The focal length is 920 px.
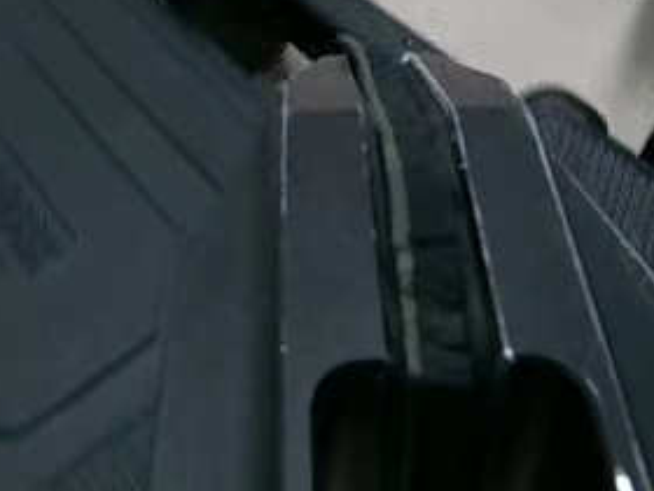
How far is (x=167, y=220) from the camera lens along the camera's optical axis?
0.574 feet

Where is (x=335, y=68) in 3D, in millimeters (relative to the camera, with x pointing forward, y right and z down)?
(86, 1, -17)

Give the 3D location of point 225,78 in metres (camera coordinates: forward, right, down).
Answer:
(0.198, -0.022, -0.037)

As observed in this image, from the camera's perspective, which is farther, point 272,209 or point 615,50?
point 615,50

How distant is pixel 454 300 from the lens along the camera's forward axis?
62mm

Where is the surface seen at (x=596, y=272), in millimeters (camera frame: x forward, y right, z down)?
(63, 18, 2)

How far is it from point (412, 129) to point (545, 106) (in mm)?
122

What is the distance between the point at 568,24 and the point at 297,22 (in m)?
0.093

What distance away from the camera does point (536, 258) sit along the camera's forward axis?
6.3 centimetres

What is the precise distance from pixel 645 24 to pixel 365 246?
0.795 feet

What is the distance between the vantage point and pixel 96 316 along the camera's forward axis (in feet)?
0.531

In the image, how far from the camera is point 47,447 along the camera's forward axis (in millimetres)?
147

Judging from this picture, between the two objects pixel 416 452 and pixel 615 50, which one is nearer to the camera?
pixel 416 452

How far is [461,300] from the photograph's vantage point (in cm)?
6.2

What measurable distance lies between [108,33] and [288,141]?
154mm

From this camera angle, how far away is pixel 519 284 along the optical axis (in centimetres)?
6.1

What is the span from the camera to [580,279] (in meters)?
0.062

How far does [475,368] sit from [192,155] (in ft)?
0.439

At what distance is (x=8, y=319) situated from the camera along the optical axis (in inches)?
6.43

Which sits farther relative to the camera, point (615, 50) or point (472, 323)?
point (615, 50)

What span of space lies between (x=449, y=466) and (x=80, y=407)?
101mm
